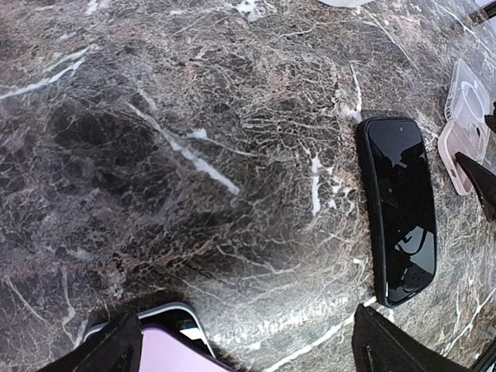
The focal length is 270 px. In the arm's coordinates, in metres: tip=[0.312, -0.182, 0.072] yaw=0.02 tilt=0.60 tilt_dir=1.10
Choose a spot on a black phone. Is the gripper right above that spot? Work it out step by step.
Black phone: pixel (390, 143)
Going straight down, the gripper lands at: (216, 288)
Error right in the image ≈ 0.132 m
Error up in the image ≈ 0.093 m
Image right, in the arm's axes = (cos(yaw), sin(yaw)) = (cos(0.02), sin(0.02)) = (1.000, 0.020)
Image up, in the arm's axes = (-sin(yaw), cos(yaw)) = (-0.020, 1.000)
Move = error right * image right + error up * image up = 0.132 * (1.000, 0.020) + 0.093 * (-0.020, 1.000) = (0.130, 0.096) m
Target = tip + move = (0.312, -0.182) + (0.130, 0.096) = (0.442, -0.086) m
Length of the move = sqrt(0.130^2 + 0.096^2) = 0.162 m
Lined up (within 0.02 m)? 0.162 >= 0.02, so no
